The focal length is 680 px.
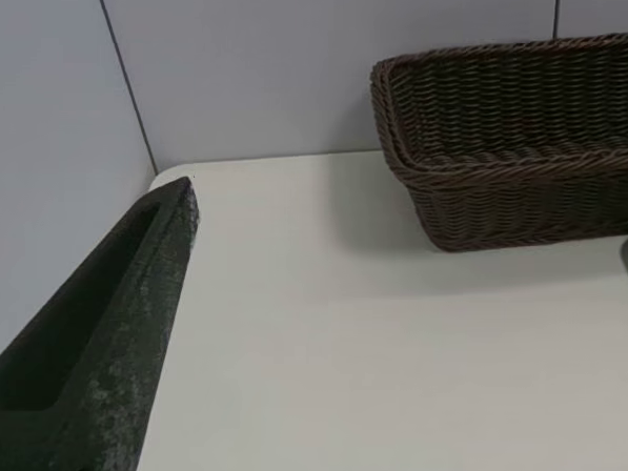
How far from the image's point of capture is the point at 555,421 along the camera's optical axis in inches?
15.93

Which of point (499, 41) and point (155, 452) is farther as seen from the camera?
point (499, 41)

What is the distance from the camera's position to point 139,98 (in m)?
0.674

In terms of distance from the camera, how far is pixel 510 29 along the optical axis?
59.9cm

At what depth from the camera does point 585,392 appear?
1.365 ft

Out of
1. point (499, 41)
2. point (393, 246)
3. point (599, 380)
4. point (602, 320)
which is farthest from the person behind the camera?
point (499, 41)

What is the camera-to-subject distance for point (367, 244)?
0.572 meters

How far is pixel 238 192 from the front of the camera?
0.664 metres

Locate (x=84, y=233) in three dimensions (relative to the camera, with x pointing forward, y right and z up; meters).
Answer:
(0.560, -0.179, 0.001)

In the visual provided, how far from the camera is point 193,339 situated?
512 millimetres

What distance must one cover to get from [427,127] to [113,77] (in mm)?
290

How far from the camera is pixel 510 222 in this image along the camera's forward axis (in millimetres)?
513

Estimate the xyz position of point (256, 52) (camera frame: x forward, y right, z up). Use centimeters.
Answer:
(63.4, -5.1, 17.0)

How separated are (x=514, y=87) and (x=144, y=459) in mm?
437

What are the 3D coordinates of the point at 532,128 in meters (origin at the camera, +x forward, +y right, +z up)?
(0.629, 0.211, 0.102)

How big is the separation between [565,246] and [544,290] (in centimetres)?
5.9

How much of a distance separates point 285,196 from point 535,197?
0.809ft

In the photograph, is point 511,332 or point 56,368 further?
point 511,332

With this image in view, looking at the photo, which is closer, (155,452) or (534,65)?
(155,452)

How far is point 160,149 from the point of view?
709 millimetres

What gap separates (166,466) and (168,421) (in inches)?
1.33

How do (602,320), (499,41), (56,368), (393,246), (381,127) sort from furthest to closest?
(499,41) → (393,246) → (381,127) → (602,320) → (56,368)

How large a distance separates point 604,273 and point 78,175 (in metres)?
0.417
